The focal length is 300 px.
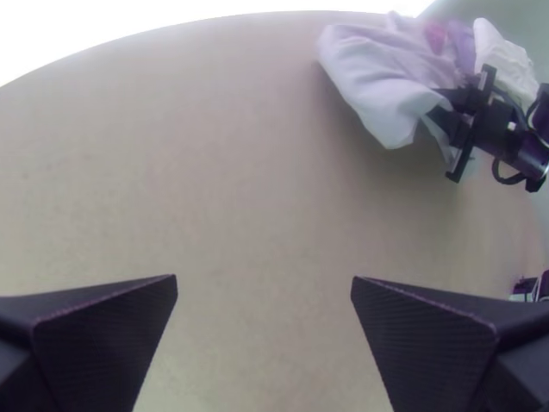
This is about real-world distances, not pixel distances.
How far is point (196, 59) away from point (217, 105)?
0.07 metres

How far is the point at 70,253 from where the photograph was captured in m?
0.23

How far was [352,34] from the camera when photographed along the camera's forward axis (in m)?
0.35

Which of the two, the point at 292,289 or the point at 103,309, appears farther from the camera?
the point at 292,289

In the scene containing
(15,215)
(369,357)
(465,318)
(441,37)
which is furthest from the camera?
(441,37)

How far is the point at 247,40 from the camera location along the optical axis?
1.169ft

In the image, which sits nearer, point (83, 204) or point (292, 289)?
point (83, 204)

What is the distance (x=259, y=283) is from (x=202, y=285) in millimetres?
58

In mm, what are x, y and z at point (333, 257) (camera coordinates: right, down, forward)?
(66, 57, 327)

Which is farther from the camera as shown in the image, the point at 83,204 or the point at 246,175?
the point at 246,175

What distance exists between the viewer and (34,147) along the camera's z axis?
0.768ft

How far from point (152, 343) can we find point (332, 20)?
20.47 inches

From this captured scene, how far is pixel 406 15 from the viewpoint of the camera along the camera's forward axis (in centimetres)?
54.8

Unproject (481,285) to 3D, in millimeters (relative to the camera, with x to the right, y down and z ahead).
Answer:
(370, 140, 423)

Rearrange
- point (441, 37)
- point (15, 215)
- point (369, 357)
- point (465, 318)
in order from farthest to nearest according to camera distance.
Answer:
point (441, 37) > point (369, 357) > point (15, 215) > point (465, 318)

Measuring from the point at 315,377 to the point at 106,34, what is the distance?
1.597 feet

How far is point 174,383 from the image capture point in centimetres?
23.8

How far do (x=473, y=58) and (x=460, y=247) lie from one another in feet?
1.23

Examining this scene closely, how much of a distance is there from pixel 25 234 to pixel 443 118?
49.4 centimetres

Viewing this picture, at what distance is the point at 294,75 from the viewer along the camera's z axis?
0.37 m

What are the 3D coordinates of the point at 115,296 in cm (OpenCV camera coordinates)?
(-4.0, 2.3, 6.6)

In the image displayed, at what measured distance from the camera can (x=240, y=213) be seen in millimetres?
300

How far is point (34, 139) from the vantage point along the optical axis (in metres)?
0.23
